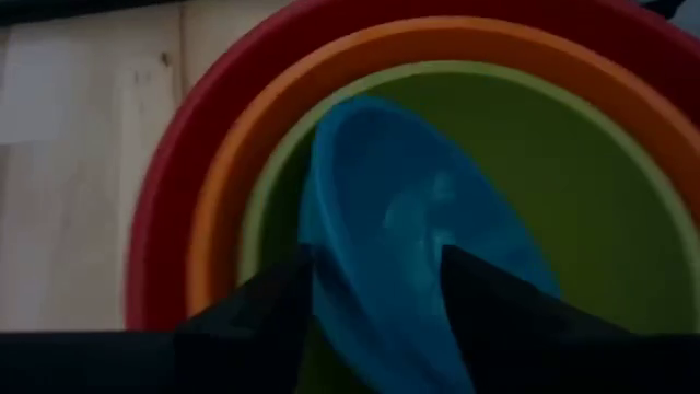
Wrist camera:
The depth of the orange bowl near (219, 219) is 13.7 centimeters.
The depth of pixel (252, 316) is 6.2 centimeters.
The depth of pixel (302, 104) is 16.0 centimeters.
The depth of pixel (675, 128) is 14.5 centimeters.
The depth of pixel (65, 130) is 27.4 centimeters.
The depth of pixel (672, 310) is 13.3 centimeters.
